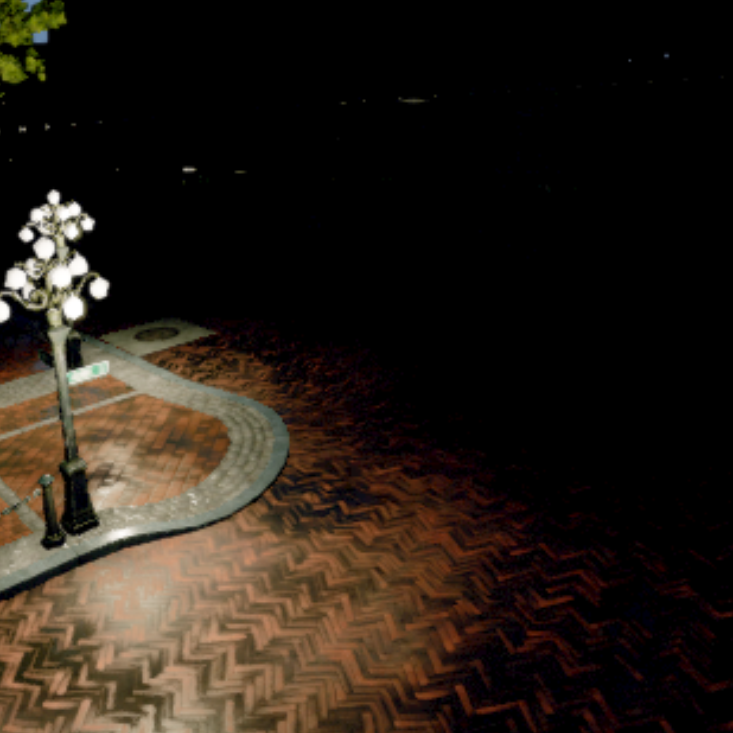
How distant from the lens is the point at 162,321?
18439mm

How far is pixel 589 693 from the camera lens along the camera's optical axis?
7.54 metres

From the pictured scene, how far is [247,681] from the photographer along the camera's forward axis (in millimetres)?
7551

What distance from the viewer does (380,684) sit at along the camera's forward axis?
7572 mm

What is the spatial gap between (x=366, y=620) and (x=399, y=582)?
72 cm

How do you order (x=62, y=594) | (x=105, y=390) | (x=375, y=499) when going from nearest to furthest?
(x=62, y=594), (x=375, y=499), (x=105, y=390)

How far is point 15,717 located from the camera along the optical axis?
709cm

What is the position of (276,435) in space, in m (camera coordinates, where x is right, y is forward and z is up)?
(-1.50, 12.25, -1.00)

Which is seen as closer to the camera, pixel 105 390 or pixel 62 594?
pixel 62 594

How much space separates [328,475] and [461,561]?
2.53m

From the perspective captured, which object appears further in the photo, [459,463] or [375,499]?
[459,463]

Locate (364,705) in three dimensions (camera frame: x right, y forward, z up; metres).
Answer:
(-0.11, 7.34, -2.86)

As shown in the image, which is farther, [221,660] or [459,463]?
[459,463]

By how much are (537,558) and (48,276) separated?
6.44 metres

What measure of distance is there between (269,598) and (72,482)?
283 cm

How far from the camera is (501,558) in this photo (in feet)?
30.7

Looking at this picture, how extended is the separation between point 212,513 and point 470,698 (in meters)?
4.04

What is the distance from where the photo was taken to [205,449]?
1191 cm

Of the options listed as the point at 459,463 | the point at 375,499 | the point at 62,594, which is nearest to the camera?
the point at 62,594

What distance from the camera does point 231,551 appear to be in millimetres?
9467

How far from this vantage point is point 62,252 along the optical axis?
13.8m

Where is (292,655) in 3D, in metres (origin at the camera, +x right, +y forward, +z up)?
(-0.78, 7.88, -2.68)

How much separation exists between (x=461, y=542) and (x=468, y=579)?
2.34 feet
